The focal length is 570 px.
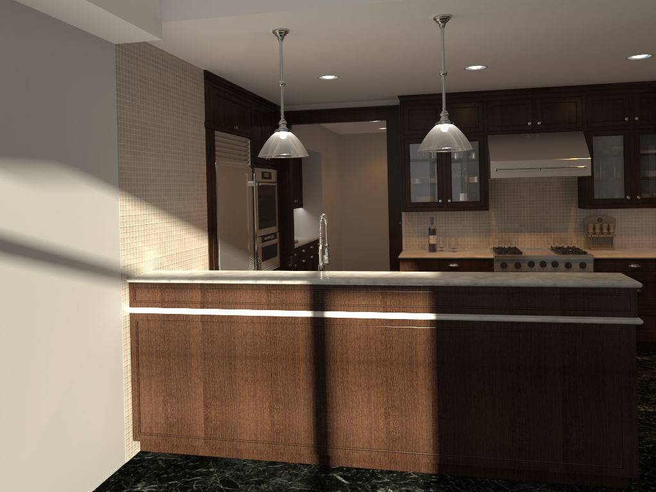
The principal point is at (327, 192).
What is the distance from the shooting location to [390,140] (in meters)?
6.40

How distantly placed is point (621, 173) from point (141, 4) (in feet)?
15.7

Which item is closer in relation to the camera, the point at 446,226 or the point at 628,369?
the point at 628,369

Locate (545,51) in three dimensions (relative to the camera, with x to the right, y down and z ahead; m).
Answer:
(1.63, -1.06, 4.24)

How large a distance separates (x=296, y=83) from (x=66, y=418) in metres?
3.39

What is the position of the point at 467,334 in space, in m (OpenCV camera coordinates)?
(0.75, 0.76, 3.04)

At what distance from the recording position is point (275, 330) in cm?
326

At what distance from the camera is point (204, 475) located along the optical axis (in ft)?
10.5

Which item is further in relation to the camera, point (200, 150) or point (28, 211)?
point (200, 150)

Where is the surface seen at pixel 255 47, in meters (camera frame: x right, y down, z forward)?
(-0.50, -1.00, 3.90)

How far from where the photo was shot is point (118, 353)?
332 cm

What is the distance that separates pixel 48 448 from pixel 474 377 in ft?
7.10

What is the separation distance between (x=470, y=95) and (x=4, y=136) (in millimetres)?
4579

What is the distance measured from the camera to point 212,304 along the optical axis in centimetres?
332

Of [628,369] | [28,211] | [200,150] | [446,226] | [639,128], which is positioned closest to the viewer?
[28,211]

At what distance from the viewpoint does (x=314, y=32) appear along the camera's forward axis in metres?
3.57

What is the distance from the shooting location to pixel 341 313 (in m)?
3.15

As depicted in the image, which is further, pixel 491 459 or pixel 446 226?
pixel 446 226

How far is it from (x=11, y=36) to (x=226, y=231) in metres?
2.69

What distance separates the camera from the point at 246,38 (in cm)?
368

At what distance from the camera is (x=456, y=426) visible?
3051mm

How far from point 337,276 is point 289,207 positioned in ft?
11.3

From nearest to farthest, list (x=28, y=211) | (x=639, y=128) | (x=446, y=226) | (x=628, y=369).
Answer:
(x=28, y=211) → (x=628, y=369) → (x=639, y=128) → (x=446, y=226)
